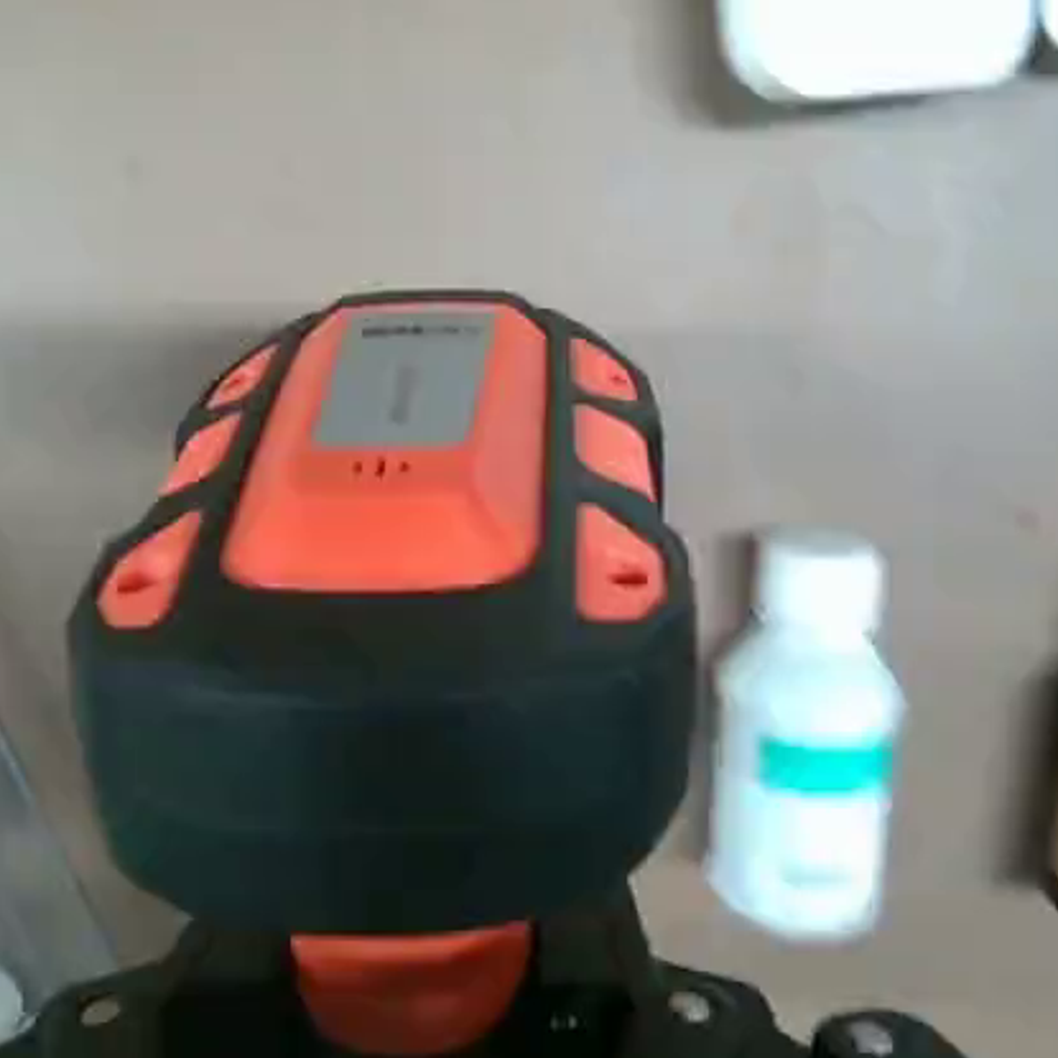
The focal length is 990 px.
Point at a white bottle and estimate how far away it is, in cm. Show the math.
Location: (809, 740)
Edges: (779, 936), (826, 546)
Apparent span = sqrt((826 - 779)^2 + (936 - 546)^2) = 393 px
Physical span: about 10.2 cm
Depth = focal length * physical span / apparent span = 990 * 10.2 / 393 = 25.7 cm
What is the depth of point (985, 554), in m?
0.27
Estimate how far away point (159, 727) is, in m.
0.08
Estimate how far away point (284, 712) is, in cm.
7.4
